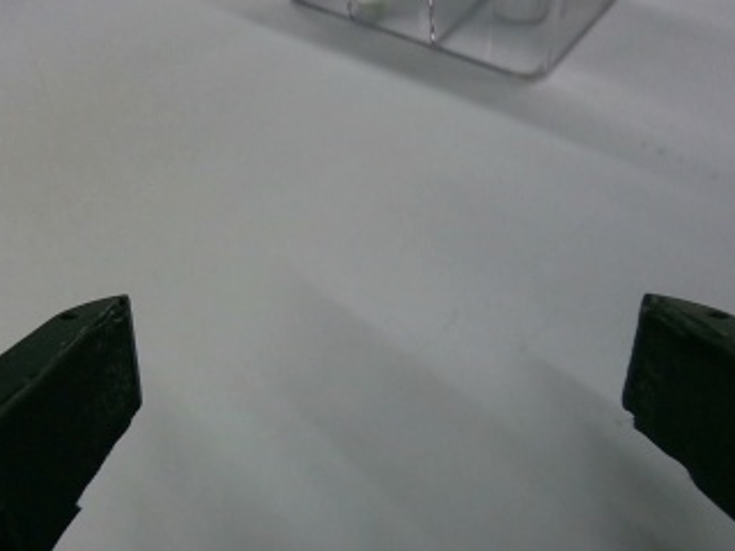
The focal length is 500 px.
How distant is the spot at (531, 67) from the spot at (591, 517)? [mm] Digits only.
142
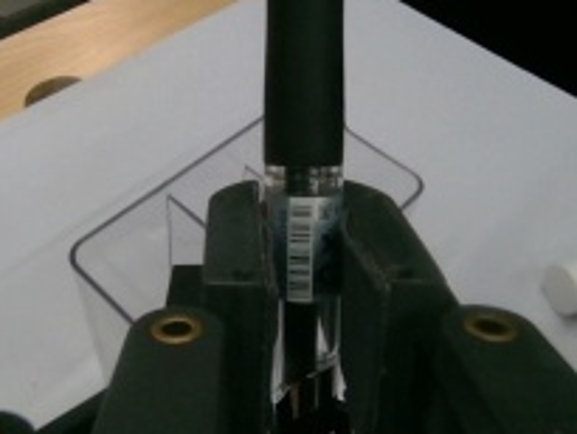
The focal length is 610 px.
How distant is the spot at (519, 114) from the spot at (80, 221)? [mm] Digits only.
290
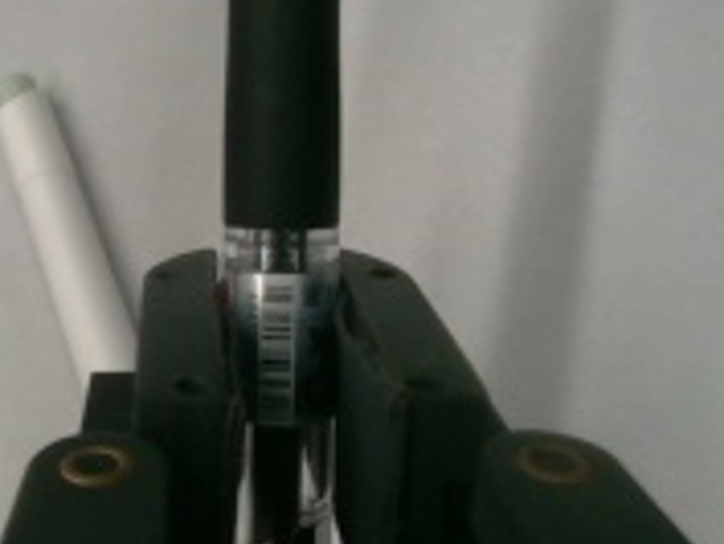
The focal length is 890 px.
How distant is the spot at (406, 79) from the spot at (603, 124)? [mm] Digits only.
34
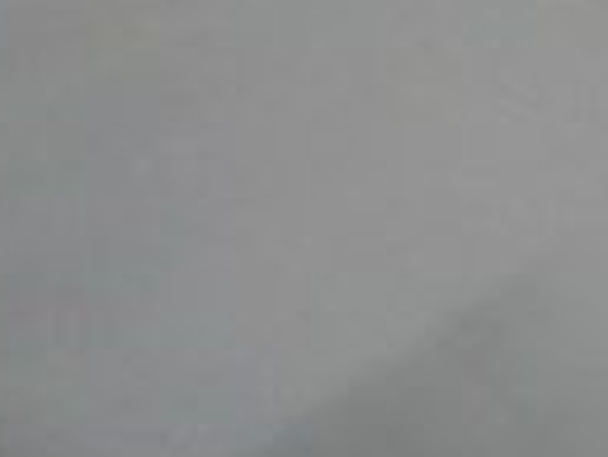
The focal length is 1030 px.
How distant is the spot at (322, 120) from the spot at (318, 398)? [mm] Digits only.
42
